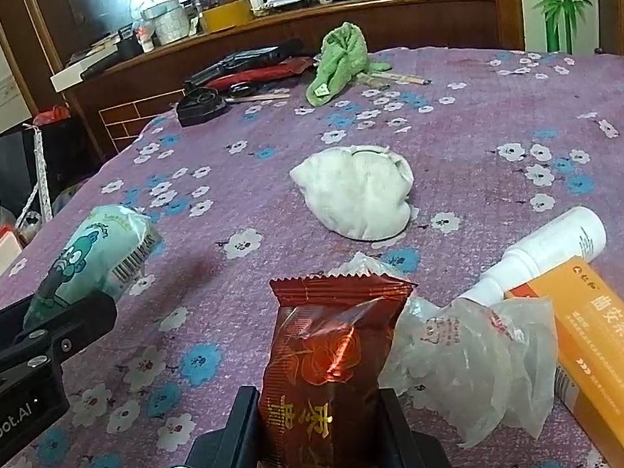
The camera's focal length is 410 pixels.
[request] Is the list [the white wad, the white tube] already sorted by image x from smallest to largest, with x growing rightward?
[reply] Yes
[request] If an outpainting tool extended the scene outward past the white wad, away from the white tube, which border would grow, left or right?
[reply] Left
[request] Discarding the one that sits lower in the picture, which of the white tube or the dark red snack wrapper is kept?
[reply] The white tube
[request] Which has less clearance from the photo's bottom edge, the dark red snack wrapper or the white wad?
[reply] The dark red snack wrapper
